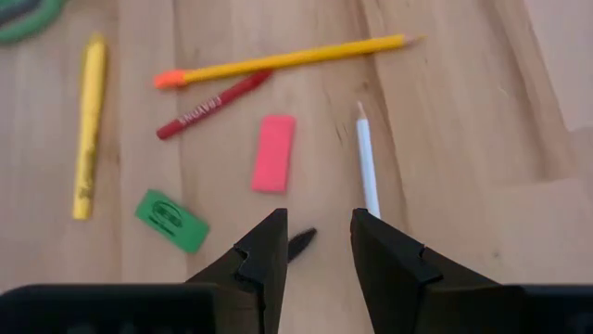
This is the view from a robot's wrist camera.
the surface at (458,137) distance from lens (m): 0.175
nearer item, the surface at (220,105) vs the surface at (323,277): surface at (323,277)
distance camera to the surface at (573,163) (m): 0.162
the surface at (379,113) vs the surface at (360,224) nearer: surface at (360,224)
